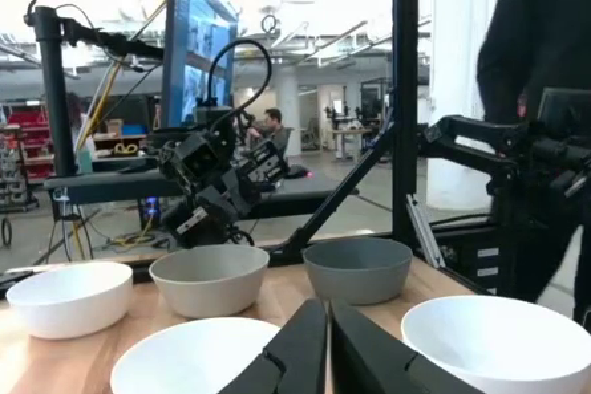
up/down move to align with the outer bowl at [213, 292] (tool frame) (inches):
6.9 down
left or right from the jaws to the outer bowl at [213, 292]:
left
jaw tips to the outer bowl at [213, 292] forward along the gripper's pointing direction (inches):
14.5
